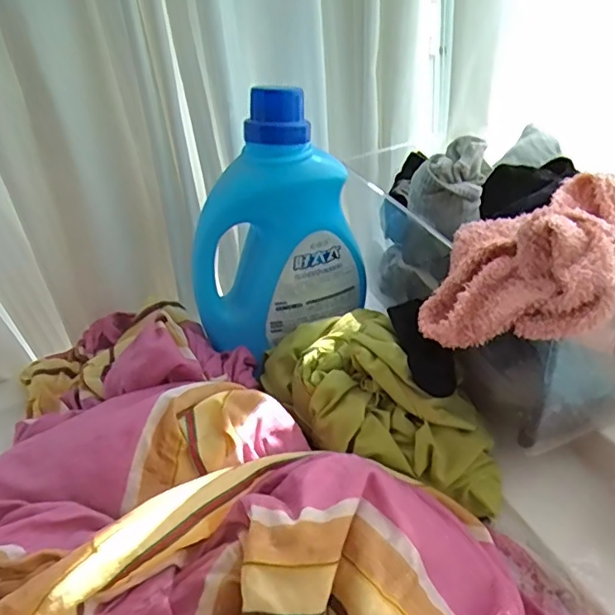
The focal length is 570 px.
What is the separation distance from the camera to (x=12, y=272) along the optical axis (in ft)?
3.372

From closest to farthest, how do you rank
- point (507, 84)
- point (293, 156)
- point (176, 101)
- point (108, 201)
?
point (293, 156), point (176, 101), point (507, 84), point (108, 201)

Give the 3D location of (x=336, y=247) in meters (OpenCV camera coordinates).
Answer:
(0.028, -0.058, 0.557)

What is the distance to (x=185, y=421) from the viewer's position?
1.429ft

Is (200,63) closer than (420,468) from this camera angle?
No

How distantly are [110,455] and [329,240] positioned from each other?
271 mm

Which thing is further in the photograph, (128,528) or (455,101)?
(455,101)

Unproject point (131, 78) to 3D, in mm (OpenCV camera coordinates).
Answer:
(-166, -217, 544)

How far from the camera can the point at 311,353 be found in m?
0.503

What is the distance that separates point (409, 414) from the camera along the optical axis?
46.5 cm

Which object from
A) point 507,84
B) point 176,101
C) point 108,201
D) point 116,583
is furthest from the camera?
point 108,201

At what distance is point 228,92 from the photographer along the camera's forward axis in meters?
0.578

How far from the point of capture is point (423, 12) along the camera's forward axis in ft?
2.041

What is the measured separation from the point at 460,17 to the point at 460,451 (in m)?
0.423

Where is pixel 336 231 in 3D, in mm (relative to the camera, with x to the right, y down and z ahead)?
(29, -77, 577)

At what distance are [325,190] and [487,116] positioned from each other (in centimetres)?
25.1

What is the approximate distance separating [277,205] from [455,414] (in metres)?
0.245

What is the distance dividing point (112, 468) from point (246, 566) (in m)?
0.148

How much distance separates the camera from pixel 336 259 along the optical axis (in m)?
0.564

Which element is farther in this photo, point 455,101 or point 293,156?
point 455,101

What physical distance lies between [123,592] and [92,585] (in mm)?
23

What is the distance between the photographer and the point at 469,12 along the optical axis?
0.572 m

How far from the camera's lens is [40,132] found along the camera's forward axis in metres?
0.551
